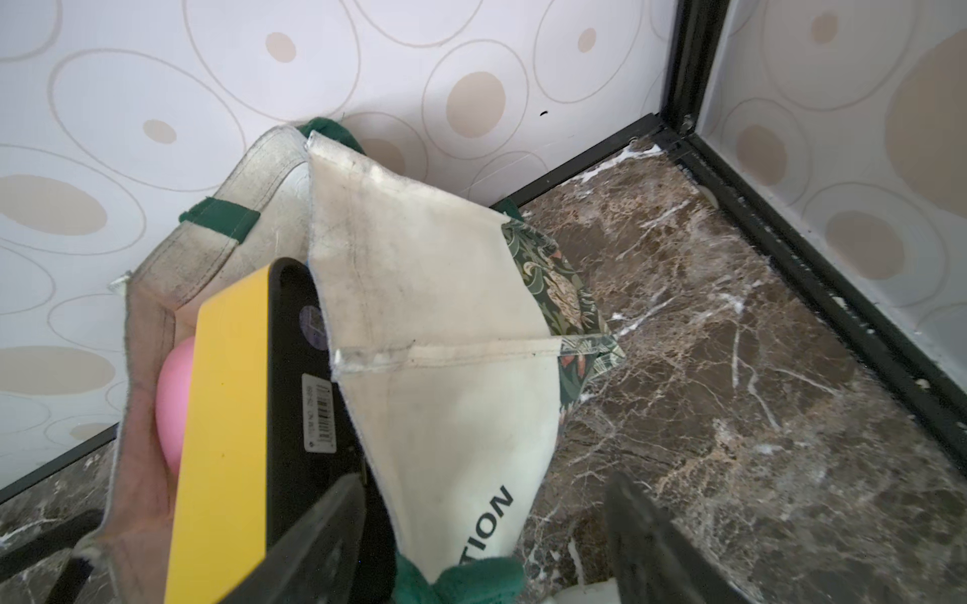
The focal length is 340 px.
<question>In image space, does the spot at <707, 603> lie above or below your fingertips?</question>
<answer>In the picture, the spot at <707, 603> is below the fingertips.</answer>
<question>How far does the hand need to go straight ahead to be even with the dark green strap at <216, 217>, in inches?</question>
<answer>6.6 in in the pointing direction.</answer>
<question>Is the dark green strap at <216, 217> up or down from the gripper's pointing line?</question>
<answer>The gripper should go up.</answer>
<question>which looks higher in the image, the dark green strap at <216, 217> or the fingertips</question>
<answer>The dark green strap at <216, 217> is higher in the image.</answer>
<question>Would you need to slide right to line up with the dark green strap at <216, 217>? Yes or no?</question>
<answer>no</answer>
